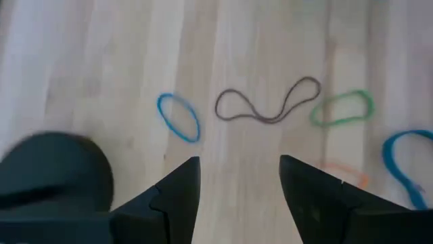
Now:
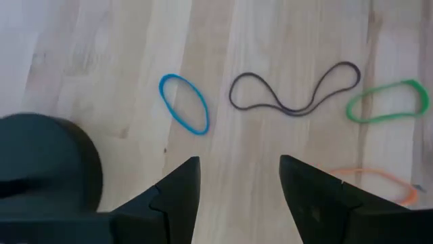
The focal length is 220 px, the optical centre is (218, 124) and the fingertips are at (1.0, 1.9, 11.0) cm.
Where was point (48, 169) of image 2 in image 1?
[68, 177]
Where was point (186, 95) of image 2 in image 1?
[180, 110]
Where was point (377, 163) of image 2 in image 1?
[336, 158]
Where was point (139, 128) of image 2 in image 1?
[141, 139]
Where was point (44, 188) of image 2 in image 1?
[66, 193]
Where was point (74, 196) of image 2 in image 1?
[90, 199]
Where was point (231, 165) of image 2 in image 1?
[219, 166]
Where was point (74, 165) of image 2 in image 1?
[88, 173]
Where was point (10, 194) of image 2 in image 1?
[38, 199]
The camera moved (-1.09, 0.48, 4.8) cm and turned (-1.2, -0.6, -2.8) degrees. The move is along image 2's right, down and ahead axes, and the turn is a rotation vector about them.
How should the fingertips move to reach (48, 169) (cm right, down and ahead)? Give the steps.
Match in image 1: (68, 177)
Lens distortion: small
Corrected for the turn = (68, 177) rotated by (1.2, 0.6, 2.8) degrees = (70, 165)
Parallax in x = 70 − 48 = 22 px
Pixels from centre = 70 − 218 = -148 px
Depth = (focal length × move right − pixels from centre × move ahead) / parallax = (220 × (-1.09) − (-148) × 4.8) / 22 = (-239.8 − (-710.4)) / 22 = 470.6 / 22 = 21.4 cm
Right of the camera ≈ -16.8 cm
Down from the camera ≈ 4.4 cm
Offset = (right, down, depth) − fingertips = (-16.8, 4.4, 21.4) − (1.0, 1.9, 11.0) = (-17.8, 2.5, 10.4) cm
Between the fingers? no
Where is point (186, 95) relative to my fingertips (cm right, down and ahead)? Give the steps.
Match in image 1: (180, 110)
Lens distortion: small
Corrected for the turn = (180, 110) rotated by (1.2, 0.6, 2.8) degrees = (183, 104)
Parallax in y = 104 − 95 = 9 px, too small to triangulate
Depth ≈ 23.2 cm
Right of the camera = (x − centre x) × depth / focal length = (186 − 218) × 23.2 / 220 = -3.4 cm
Down from the camera = (y − centre y) × depth / focal length = (95 − 124) × 23.2 / 220 = -3.1 cm
Offset = (right, down, depth) − fingertips = (-3.4, -3.1, 23.2) − (1.0, 1.9, 11.0) = (-4.4, -5.0, 12.2) cm
Between the fingers? no
